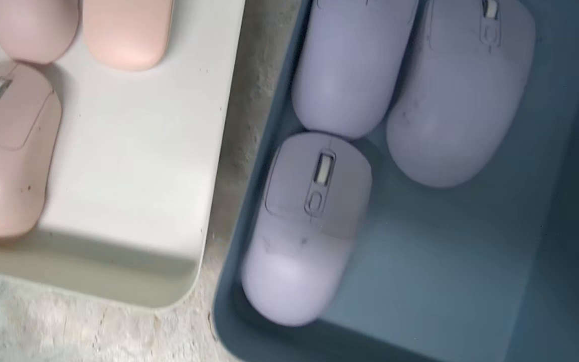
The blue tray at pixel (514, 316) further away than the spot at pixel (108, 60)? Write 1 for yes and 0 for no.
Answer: 1
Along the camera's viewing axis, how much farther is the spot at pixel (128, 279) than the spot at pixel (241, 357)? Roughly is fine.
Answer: approximately 3 cm
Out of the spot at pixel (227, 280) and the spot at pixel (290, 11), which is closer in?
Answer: the spot at pixel (227, 280)
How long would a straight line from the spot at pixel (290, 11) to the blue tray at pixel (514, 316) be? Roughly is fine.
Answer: approximately 23 cm
